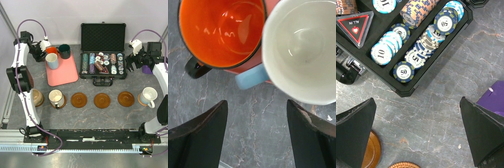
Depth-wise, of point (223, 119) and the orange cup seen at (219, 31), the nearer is point (223, 119).
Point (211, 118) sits 9.9 centimetres from the camera.
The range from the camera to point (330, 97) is 10.6 centimetres.
